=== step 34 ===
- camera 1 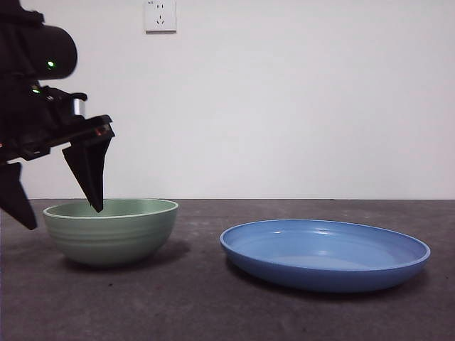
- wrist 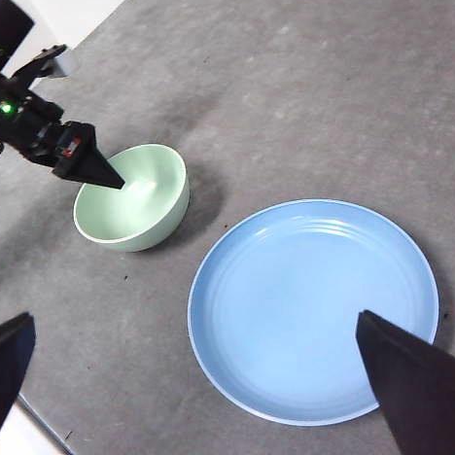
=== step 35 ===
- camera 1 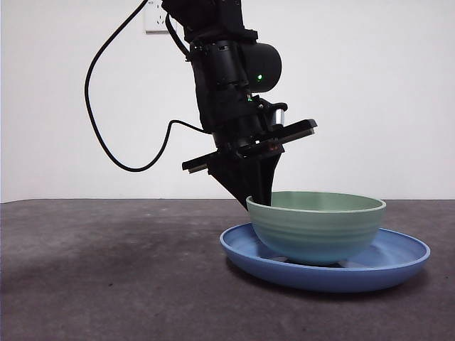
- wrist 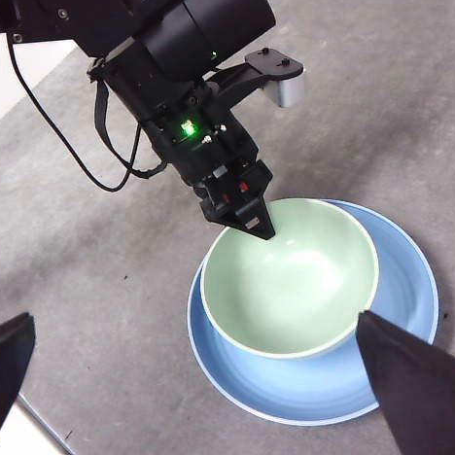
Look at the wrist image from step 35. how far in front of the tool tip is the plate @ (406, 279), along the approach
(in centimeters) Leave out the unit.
20.3
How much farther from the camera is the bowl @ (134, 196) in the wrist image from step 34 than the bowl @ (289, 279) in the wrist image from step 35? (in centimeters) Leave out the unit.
15.1
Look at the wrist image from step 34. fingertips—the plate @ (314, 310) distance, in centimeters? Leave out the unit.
26.9
